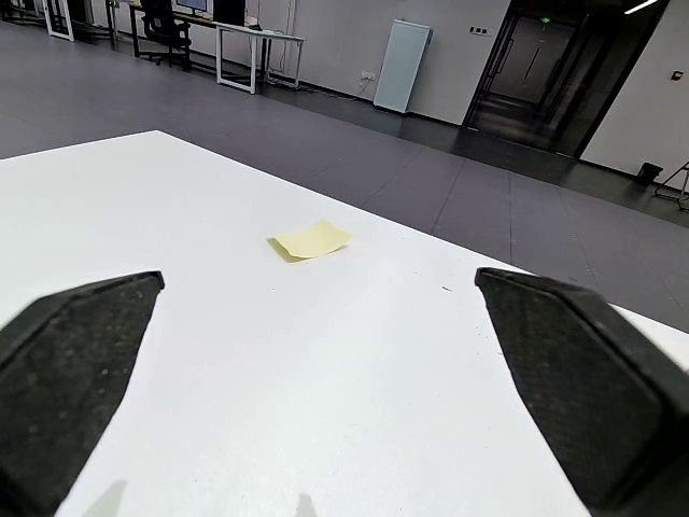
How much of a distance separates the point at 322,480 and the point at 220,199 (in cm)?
35.5

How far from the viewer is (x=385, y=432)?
0.208 meters

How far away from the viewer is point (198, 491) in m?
0.162

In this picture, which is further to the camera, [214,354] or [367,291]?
[367,291]

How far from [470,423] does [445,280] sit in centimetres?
18.0

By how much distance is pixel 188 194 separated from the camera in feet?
1.392

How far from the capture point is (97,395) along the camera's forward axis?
7.1 cm

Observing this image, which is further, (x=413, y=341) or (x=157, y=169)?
(x=157, y=169)

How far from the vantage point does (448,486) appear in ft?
0.621

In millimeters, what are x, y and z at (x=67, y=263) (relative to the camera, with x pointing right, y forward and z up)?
(-229, 275, 5)

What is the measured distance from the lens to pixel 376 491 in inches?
7.04

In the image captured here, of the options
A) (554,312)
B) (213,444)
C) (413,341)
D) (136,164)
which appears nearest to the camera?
(554,312)

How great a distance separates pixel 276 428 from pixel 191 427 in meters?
0.048

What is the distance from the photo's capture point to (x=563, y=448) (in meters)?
0.065

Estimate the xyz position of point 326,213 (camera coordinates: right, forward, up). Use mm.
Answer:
(-18, 460, 79)

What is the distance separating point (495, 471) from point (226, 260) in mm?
277

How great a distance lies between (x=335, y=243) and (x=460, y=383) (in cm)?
20.6

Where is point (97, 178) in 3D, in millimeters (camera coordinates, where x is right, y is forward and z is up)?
(-301, 407, 114)

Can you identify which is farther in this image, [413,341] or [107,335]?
[413,341]

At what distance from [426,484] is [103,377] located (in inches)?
7.21

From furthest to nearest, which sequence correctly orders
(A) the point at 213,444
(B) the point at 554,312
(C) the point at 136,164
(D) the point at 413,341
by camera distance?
(C) the point at 136,164
(D) the point at 413,341
(A) the point at 213,444
(B) the point at 554,312

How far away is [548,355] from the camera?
68 millimetres

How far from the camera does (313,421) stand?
204 millimetres
